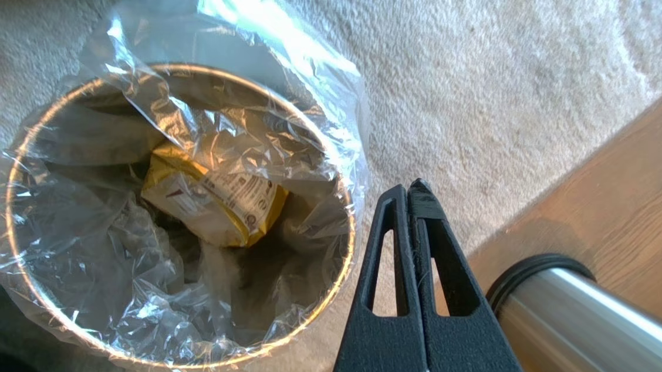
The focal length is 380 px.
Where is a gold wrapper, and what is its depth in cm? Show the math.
Location: (215, 202)
Edge pixels: (146, 177), (273, 224)
Span in pixels = √((273 - 146)² + (224 - 177)²) = 135 px
Real span ≈ 12.9 cm
Distance from the camera = focal length × real span / span in pixels = 380 × 12.9 / 135 = 36.3 cm
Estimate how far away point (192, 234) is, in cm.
38.2
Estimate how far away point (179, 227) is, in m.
0.379
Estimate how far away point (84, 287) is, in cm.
24.8
